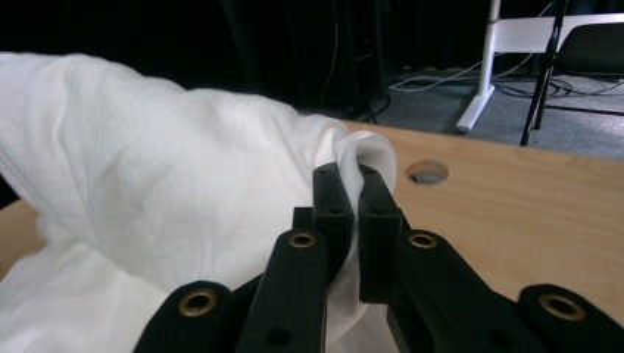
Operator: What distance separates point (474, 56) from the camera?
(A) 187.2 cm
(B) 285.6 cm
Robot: A
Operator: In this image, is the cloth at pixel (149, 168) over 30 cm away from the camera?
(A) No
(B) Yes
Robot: A
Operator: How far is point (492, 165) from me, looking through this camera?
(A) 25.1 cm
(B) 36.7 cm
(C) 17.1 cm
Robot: B
